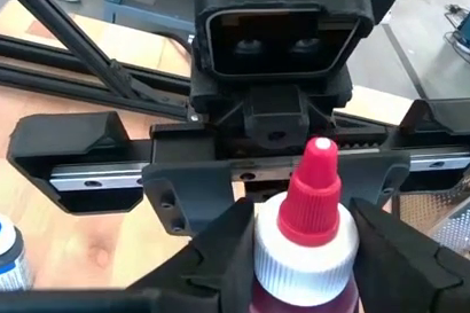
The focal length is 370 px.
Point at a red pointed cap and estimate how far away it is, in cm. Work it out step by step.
Pixel: (308, 210)
Endpoints: (307, 246), (312, 140)
Size in the image = √((312 - 307)² + (246 - 140)²) = 106 px
True size ≈ 2.5 cm
Distance = focal length × true size / size in the image = 370 × 2.5 / 106 = 8.7 cm
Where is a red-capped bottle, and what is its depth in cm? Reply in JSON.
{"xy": [306, 234], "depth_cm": 8.7}
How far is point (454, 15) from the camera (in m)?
4.04
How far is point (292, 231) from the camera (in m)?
0.09
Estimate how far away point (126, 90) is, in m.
0.48
